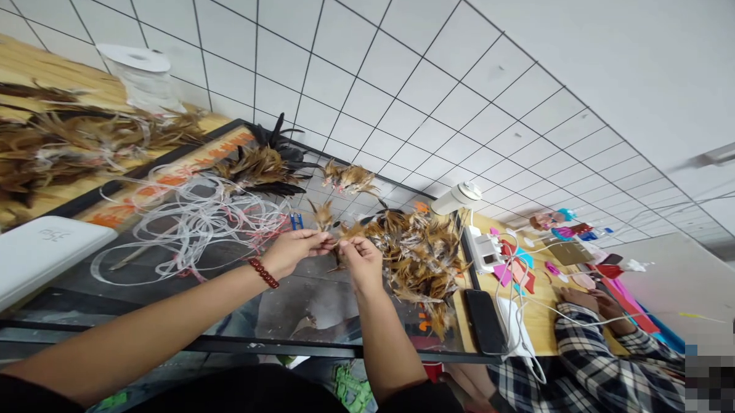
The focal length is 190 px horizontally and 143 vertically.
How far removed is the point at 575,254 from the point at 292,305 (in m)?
1.398

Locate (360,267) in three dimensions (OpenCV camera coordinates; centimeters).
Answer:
(-1.0, 12.7, 30.0)

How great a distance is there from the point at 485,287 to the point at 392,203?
492 mm

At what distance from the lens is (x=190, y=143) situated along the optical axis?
431 mm

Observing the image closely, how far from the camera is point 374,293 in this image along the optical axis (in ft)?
0.958

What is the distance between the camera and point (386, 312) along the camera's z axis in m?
0.287

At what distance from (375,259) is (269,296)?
95.2 cm

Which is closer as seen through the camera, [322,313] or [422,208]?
[422,208]

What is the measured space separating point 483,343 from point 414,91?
73.9 centimetres

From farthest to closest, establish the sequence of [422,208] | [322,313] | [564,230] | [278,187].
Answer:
[322,313] → [564,230] → [422,208] → [278,187]

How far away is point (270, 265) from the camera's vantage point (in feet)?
0.880

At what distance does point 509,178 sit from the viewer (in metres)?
0.649

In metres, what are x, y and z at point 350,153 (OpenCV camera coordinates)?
(-0.052, -0.216, 0.619)

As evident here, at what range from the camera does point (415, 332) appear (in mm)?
360

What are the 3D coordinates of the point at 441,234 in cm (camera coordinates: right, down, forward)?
(17.0, 8.4, 43.5)

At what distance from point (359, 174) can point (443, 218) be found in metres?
0.367

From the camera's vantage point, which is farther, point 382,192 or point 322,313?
point 322,313

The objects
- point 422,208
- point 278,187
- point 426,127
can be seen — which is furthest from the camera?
point 422,208

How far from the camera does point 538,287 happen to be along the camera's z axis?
657 mm

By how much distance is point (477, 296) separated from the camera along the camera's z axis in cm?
46.6

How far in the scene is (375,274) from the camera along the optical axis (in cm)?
30.6

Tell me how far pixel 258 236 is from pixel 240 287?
0.129 m

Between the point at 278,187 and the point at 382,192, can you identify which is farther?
the point at 382,192
